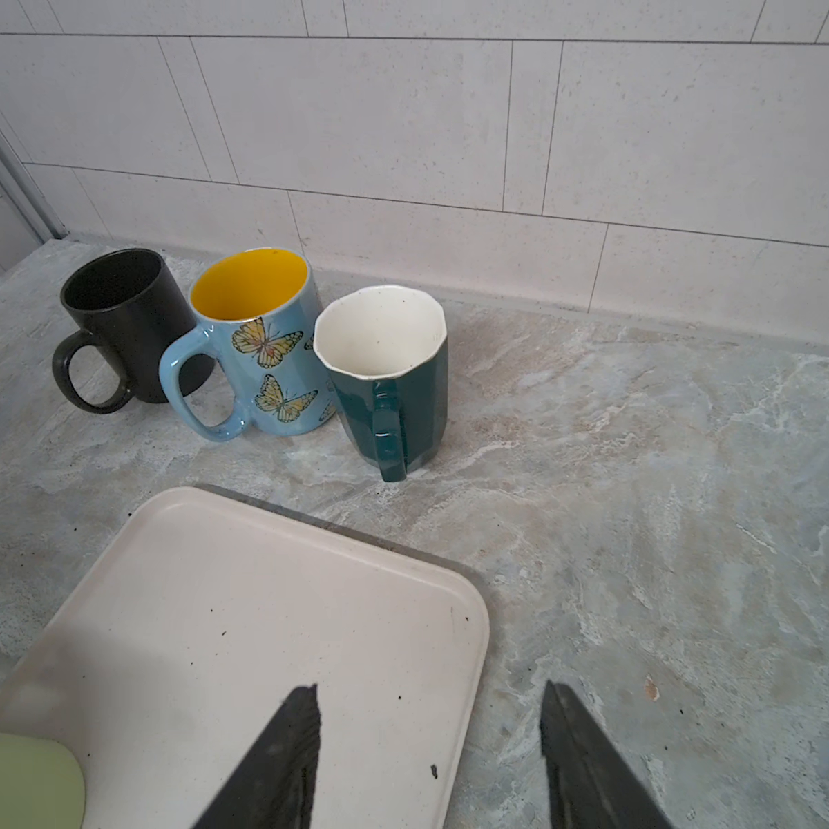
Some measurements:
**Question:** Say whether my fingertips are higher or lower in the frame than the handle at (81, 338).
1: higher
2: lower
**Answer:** 2

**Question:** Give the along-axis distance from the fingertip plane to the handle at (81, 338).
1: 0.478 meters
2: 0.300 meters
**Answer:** 2

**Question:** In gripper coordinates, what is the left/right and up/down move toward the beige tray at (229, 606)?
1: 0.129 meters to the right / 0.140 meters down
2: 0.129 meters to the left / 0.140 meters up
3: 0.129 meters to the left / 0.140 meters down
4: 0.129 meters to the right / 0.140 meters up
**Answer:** 3

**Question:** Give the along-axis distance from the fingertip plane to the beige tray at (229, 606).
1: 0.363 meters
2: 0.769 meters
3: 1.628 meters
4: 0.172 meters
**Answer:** 4

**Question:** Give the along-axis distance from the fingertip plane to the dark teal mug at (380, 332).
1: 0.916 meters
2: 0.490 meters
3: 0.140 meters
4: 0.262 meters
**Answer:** 4

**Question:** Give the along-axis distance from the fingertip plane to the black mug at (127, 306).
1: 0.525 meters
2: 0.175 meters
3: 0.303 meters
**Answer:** 3

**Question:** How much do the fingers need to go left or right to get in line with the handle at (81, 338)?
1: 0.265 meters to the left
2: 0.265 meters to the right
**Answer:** 1

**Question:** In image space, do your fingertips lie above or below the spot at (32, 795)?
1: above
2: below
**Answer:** 1

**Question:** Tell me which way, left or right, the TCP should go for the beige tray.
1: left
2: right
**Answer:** 1

